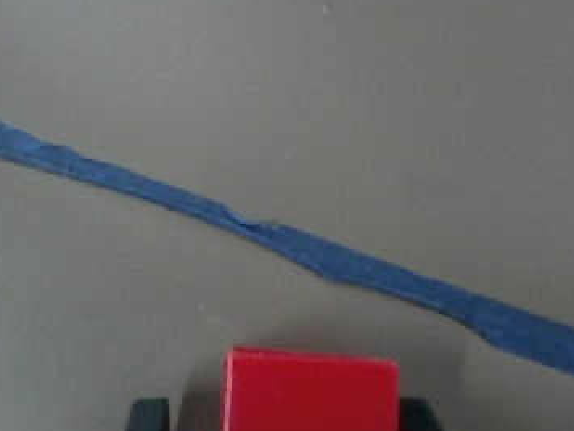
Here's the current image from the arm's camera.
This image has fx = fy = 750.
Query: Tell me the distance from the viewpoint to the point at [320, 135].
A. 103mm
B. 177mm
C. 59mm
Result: B. 177mm
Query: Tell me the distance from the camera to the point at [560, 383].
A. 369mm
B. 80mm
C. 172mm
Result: C. 172mm
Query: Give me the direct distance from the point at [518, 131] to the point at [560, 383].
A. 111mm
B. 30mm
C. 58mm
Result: C. 58mm
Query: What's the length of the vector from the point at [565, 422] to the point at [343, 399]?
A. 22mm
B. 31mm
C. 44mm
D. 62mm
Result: D. 62mm
